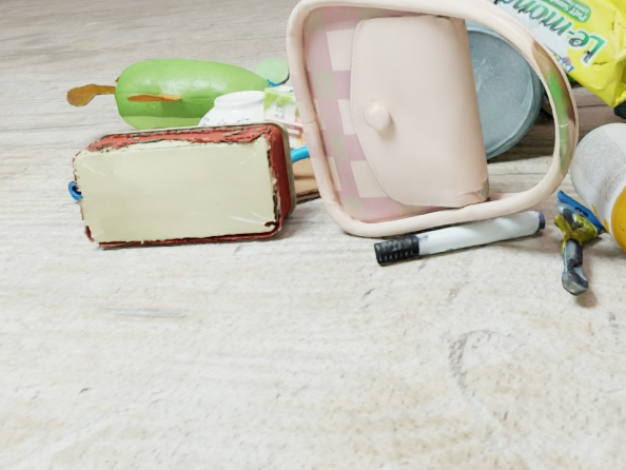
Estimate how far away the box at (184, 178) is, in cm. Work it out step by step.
Endpoints: (72, 189), (291, 176)
Actual size ≈ 18.0 cm
Apparent size = √((291 - 72)² + (189 - 176)²) = 219 px
Focal length ≈ 970 px
Depth = focal length · actual size / apparent size = 970 · 18.0 / 219 = 79.7 cm
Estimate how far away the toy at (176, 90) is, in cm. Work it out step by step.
Endpoints: (70, 90), (264, 90)
Actual size ≈ 22.9 cm
Apparent size = 264 - 70 = 194 px
Depth = focal length · actual size / apparent size = 970 · 22.9 / 194 = 114.5 cm
